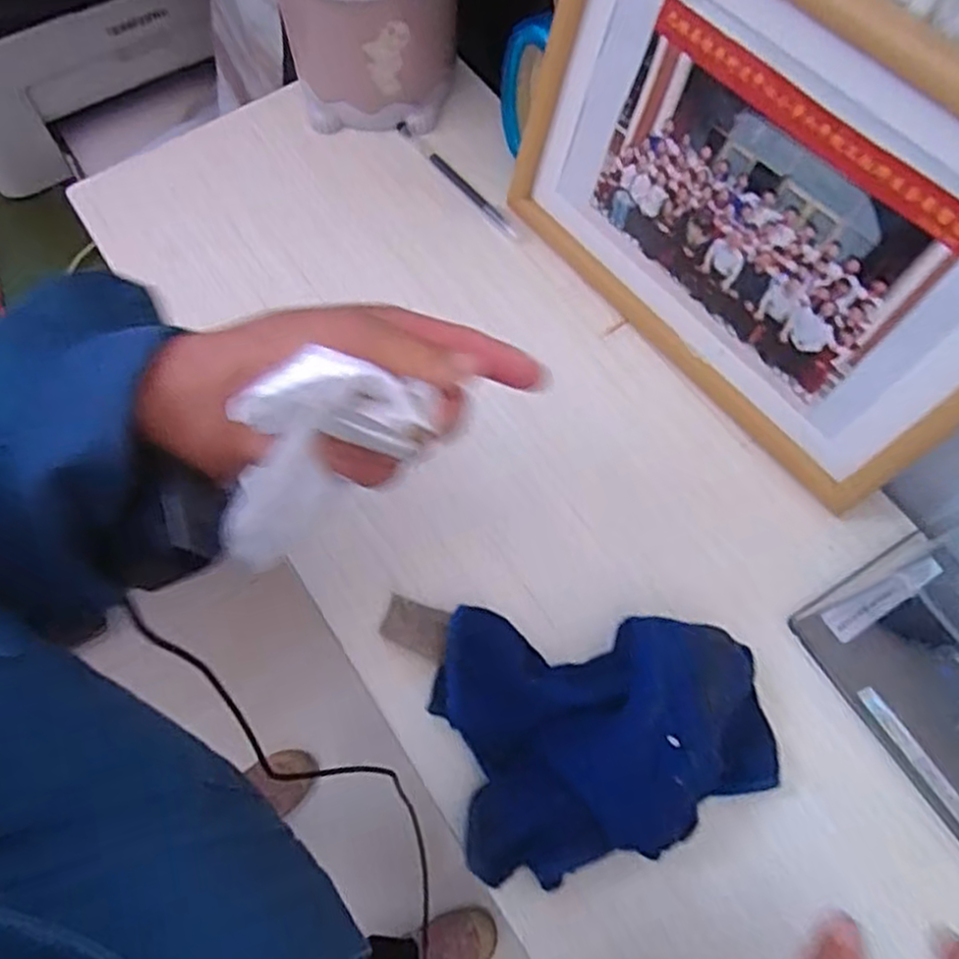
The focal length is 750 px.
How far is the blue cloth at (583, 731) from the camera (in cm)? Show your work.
Edge pixels: (429, 711), (763, 711)
Physical size ≈ 17.4 cm
Size in the image = 763 - 429 = 334 px
Distance = focal length * physical size / size in the image = 750 * 17.4 / 334 = 39.1 cm
